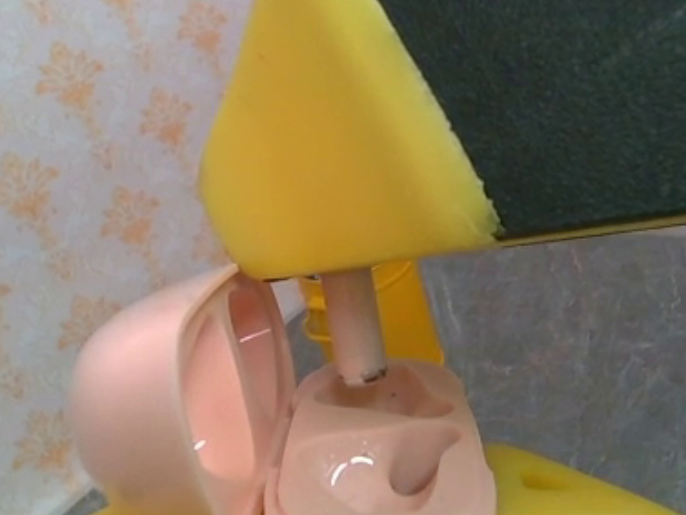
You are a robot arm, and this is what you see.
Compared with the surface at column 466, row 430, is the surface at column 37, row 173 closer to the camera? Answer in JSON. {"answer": false}
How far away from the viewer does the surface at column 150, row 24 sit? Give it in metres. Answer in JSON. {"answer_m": 0.617}
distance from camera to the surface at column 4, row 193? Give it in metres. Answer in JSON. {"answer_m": 0.540}
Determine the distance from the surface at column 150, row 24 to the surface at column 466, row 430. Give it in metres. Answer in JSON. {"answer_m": 0.613}
